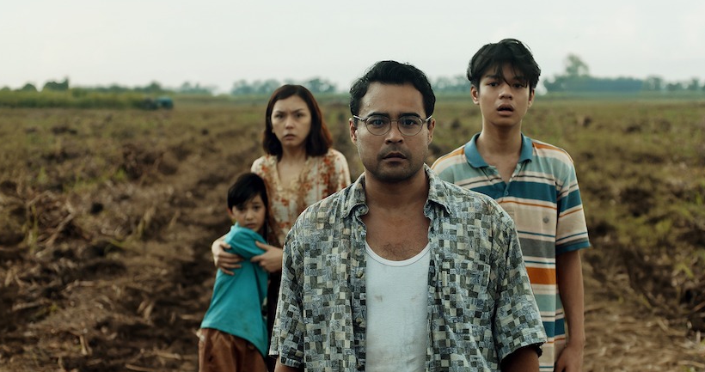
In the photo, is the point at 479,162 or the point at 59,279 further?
the point at 59,279

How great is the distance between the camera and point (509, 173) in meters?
2.55

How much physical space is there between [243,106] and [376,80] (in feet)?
236

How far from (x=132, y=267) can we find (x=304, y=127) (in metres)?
4.98

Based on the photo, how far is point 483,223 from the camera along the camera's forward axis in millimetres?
1861

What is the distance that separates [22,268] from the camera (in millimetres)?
7443

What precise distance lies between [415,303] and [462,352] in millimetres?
155

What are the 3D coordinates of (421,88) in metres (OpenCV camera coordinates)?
(0.17, -0.24, 1.93)

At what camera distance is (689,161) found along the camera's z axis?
14026 millimetres

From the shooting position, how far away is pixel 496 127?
2.55m

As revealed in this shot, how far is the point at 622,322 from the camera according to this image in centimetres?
612

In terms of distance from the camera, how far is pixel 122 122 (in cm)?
3004

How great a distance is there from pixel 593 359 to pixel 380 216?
13.2 feet

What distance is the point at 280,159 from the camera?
3363 mm

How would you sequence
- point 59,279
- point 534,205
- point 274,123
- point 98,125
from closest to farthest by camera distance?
point 534,205
point 274,123
point 59,279
point 98,125

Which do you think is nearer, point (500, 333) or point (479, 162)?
point (500, 333)

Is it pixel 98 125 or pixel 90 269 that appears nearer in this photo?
pixel 90 269

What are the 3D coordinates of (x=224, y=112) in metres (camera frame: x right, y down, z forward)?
(-8.41, -4.83, 51.57)

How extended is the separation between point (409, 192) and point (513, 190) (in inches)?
27.0

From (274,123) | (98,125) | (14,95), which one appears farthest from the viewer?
(98,125)

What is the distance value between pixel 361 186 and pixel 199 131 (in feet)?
90.6

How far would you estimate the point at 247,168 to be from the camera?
16307 millimetres

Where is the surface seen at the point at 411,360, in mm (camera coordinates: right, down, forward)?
(138, 409, 1794)
